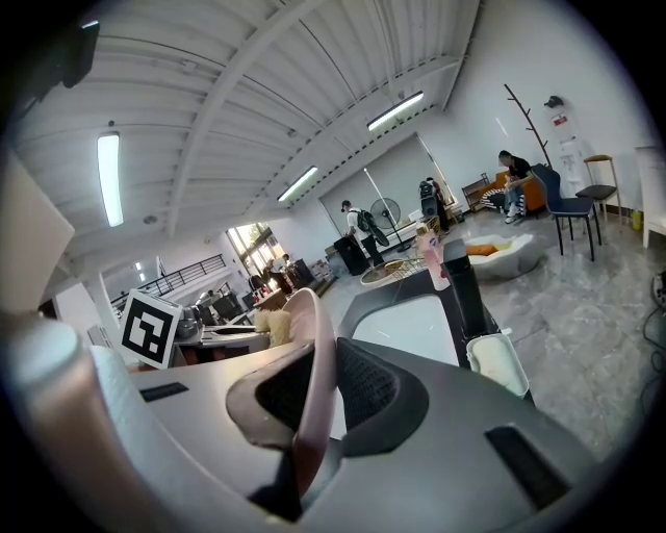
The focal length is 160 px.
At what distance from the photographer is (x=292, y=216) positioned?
5425mm

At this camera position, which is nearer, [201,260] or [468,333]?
[468,333]

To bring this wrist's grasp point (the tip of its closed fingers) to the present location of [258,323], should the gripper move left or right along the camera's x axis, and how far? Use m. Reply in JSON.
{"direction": "left", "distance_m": 0.097}

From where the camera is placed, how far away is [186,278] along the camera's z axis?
5.603 meters

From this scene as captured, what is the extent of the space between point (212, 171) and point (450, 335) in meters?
3.026

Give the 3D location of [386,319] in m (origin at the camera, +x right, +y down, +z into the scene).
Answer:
(0.188, 0.196, 0.519)

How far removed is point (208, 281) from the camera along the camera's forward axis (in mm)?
5738

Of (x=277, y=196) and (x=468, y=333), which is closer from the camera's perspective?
(x=468, y=333)

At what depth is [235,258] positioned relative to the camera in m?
5.696

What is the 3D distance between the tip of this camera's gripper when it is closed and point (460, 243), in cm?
30.0

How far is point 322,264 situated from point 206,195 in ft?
12.280

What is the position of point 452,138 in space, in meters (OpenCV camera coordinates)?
(2.994, -3.128, 2.763)

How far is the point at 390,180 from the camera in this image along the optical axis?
4.009 m

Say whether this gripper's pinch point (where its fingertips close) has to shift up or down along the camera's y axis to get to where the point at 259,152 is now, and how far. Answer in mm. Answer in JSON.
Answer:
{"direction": "up", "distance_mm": 1845}

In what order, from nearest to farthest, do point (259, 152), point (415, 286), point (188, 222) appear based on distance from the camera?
point (415, 286), point (259, 152), point (188, 222)

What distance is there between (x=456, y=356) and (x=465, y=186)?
184.00 inches

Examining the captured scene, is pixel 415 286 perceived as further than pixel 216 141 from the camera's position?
No

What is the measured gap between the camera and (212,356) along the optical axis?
0.142 m

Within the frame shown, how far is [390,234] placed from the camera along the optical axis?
4.283 m

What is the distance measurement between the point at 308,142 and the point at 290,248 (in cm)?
402.6

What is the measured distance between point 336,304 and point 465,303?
289.8 centimetres

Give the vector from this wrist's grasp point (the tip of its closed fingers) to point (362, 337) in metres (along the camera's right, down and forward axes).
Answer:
(0.105, 0.195, 0.384)

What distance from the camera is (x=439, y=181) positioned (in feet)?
11.259

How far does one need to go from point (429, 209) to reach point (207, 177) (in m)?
4.010

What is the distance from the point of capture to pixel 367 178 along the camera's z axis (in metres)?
4.251

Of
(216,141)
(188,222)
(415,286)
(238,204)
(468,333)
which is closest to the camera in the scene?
(468,333)

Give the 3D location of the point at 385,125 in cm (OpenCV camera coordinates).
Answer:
(128.6, -338.1, 302.4)
